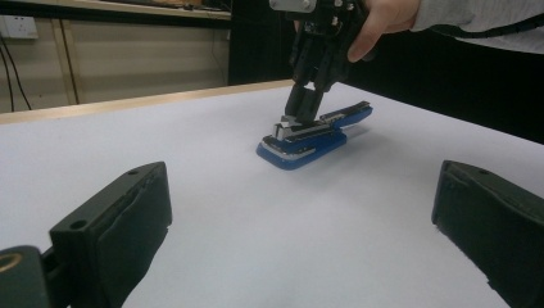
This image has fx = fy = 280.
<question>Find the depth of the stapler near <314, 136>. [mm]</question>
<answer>346 millimetres.</answer>
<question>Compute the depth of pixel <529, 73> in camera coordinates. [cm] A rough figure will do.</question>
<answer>66 centimetres.</answer>
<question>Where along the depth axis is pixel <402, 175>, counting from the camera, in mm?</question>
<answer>331 millimetres.</answer>
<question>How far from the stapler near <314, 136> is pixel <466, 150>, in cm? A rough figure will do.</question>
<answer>26 centimetres.</answer>
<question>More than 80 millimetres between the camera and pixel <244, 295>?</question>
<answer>Yes.</answer>
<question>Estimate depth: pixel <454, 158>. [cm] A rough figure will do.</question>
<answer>39 centimetres.</answer>
